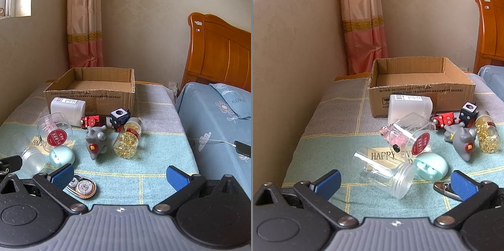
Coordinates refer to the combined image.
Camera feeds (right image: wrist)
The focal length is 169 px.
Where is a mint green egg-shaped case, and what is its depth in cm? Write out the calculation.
Location: (431, 166)
Edges: (415, 157), (445, 175)
Size in pixels = √((445 − 415)² + (175 − 157)²) = 35 px
True size ≈ 5.8 cm
Depth = focal length × true size ÷ size in pixels = 169 × 5.8 ÷ 35 = 28.0 cm
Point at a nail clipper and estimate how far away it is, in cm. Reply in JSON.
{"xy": [443, 190], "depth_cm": 24.1}
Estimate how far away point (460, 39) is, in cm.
109.0
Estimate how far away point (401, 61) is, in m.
0.543
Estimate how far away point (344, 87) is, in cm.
52.4
